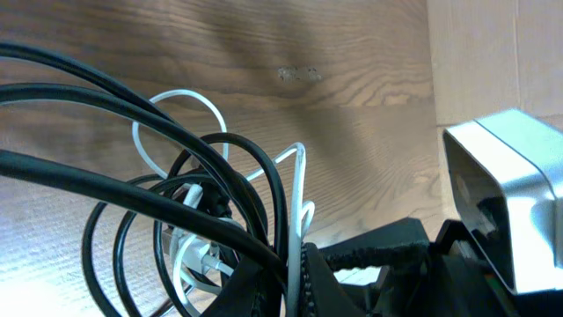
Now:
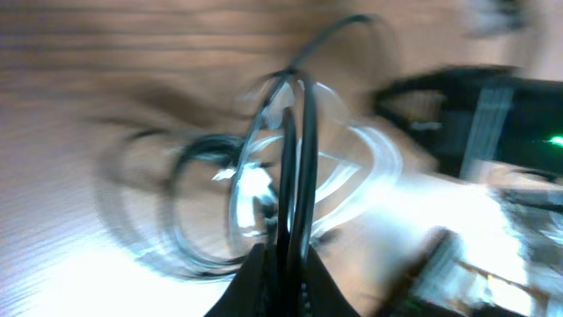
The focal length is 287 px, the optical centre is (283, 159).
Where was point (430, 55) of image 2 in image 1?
[396, 138]
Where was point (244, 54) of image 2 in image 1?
[190, 108]
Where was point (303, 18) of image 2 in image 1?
[269, 80]
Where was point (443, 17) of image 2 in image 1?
[414, 103]
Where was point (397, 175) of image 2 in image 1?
hidden
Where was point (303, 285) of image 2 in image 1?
on the gripper
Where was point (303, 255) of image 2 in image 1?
on the gripper
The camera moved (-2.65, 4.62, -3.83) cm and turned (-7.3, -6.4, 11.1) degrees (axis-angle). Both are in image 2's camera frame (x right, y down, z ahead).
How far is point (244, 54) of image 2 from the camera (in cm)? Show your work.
Match in image 1: (190, 108)
Lens distortion: small
Corrected for the turn = (190, 108) rotated by (7.3, 6.4, -11.1) degrees = (211, 88)
Disparity in y = 88 - 54 = 34 px
Pixels from centre = 88 - 159 = -71 px
Depth = (focal length * move down - pixels from centre * move ahead) / disparity = (287 * 4.62 - (-71) * (-3.83)) / 34 = (1325.94 - 271.93) / 34 = 1054.01 / 34 = 31.0 cm
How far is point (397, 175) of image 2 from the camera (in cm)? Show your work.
Match in image 1: hidden, so can't triangulate
Estimated depth ≈ 47.4 cm
